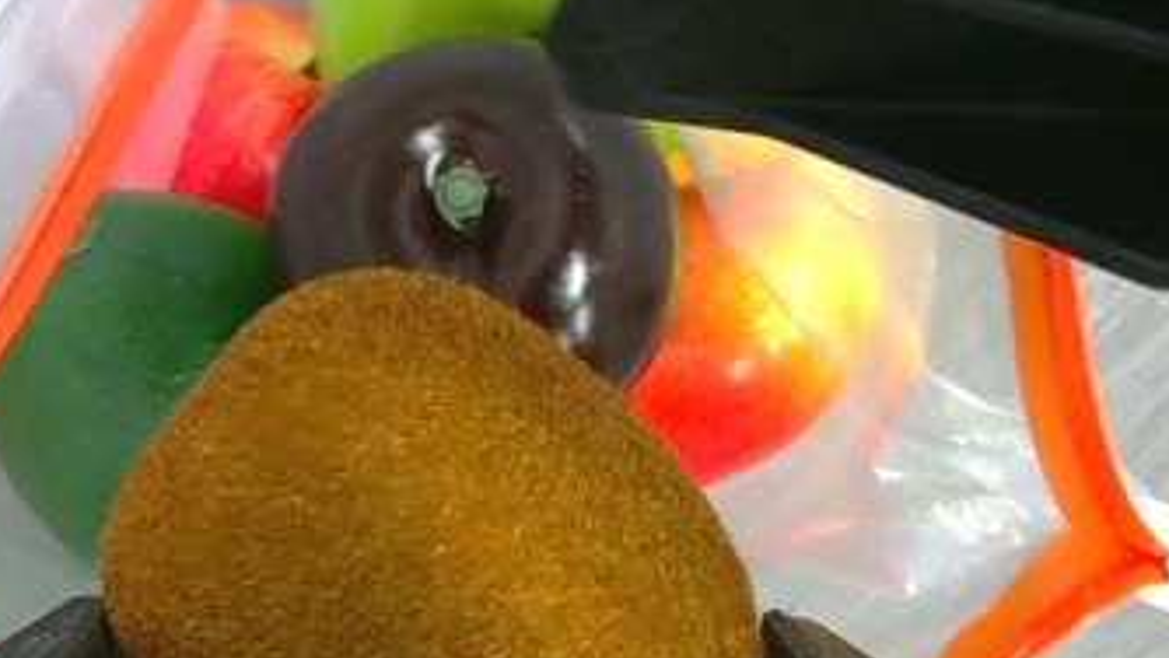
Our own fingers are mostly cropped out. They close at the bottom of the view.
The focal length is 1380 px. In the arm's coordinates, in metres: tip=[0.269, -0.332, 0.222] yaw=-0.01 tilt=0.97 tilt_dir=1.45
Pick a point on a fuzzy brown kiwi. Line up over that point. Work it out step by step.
Fuzzy brown kiwi: at (442, 614)
Spot straight below the gripper: (435, 634)
Gap right in the picture ~ -0.003 m
Gap up in the picture ~ 0.003 m
Picture right, in the arm's axes = (cos(yaw), sin(yaw)) = (cos(-0.01), sin(-0.01)) = (1.000, -0.010)
Picture up, in the arm's axes = (-sin(yaw), cos(yaw)) = (0.010, 1.000)
Move = gap right * picture right + gap up * picture up = -0.003 * (1.000, -0.010) + 0.003 * (0.010, 1.000) = (-0.003, 0.003) m
New position = tip + move = (0.269, -0.332) + (-0.003, 0.003) = (0.266, -0.329) m
Length of the move = sqrt((-0.003)**2 + 0.003**2) = 0.004 m
Lined up already (within 0.02 m)? 0.004 < 0.02, so yes
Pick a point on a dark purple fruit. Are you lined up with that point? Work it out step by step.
Dark purple fruit: at (495, 190)
Spot straight below the gripper: (435, 634)
Gap right in the picture ~ 0.014 m
Gap up in the picture ~ 0.062 m
Picture right, in the arm's axes = (cos(yaw), sin(yaw)) = (cos(-0.01), sin(-0.01)) = (1.000, -0.010)
Picture up, in the arm's axes = (-sin(yaw), cos(yaw)) = (0.010, 1.000)
Move = gap right * picture right + gap up * picture up = 0.014 * (1.000, -0.010) + 0.062 * (0.010, 1.000) = (0.015, 0.062) m
New position = tip + move = (0.269, -0.332) + (0.015, 0.062) = (0.284, -0.270) m
Length of the move = sqrt(0.015**2 + 0.062**2) = 0.064 m
Lined up (within 0.02 m)? 0.064 >= 0.02, so no
